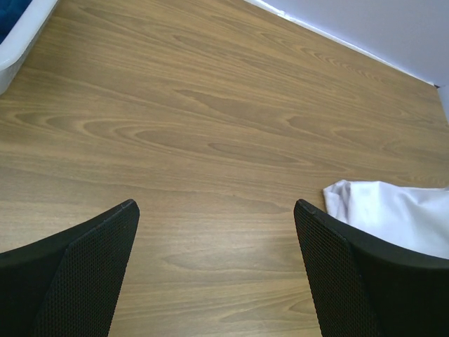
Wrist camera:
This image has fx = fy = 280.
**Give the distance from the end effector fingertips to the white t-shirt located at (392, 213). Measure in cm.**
44.4

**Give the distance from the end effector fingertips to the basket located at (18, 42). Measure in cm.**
19.9

